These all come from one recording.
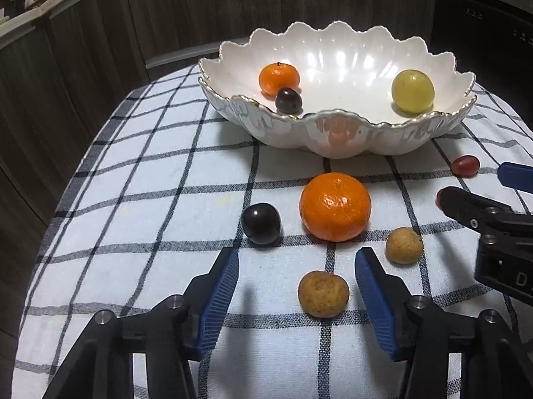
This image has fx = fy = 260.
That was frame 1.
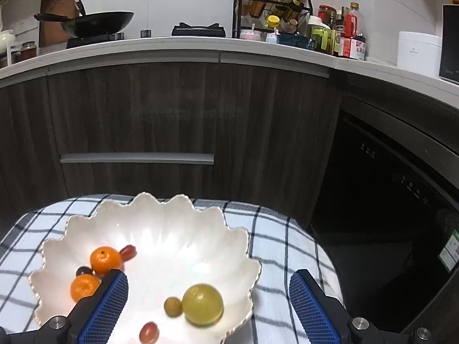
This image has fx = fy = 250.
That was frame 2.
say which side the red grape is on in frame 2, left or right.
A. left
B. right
A
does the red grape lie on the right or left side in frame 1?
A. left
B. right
B
